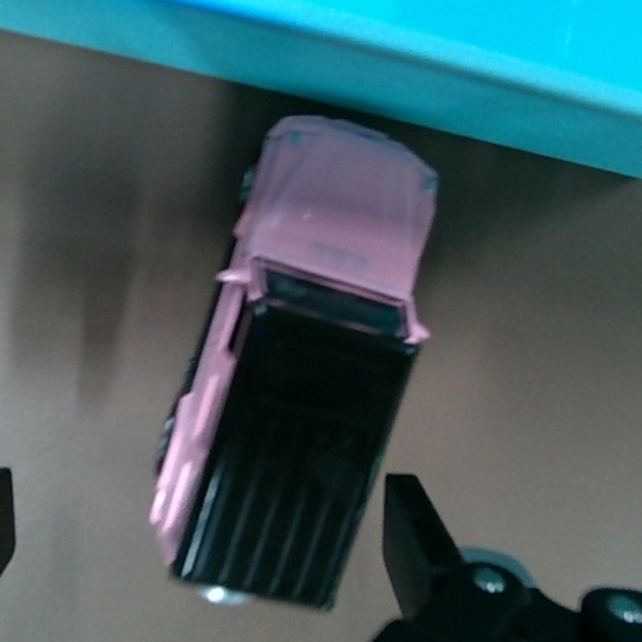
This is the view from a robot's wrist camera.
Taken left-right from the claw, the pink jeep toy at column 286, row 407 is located 2.1 cm to the right.
